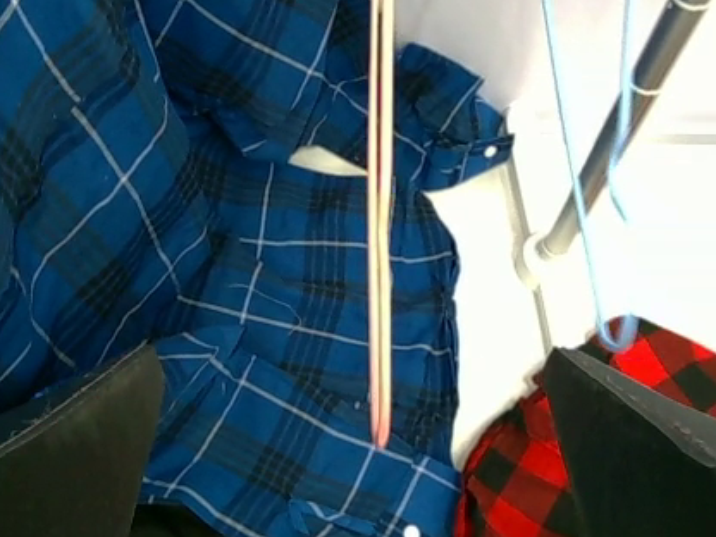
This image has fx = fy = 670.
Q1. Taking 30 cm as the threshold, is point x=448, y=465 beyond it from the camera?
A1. Yes

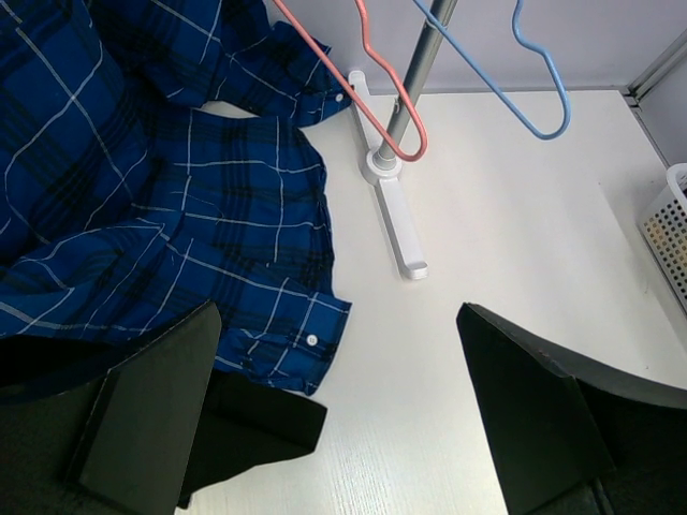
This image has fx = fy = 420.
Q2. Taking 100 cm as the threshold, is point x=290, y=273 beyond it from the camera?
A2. No

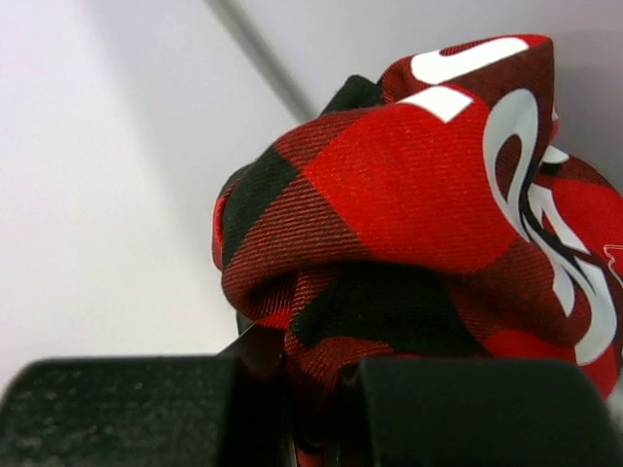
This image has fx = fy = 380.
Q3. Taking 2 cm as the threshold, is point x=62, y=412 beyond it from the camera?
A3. Yes

